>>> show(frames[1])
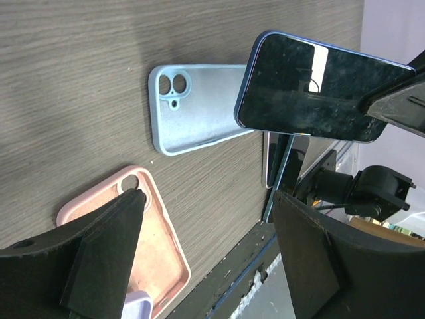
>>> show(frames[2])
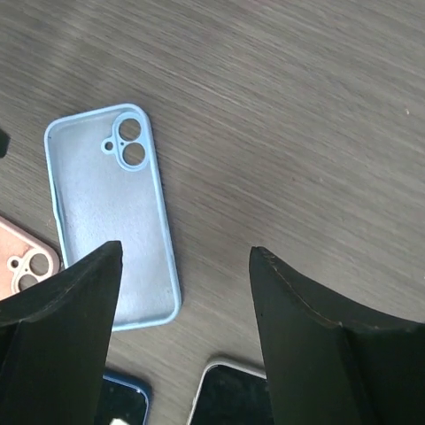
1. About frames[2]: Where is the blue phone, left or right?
left
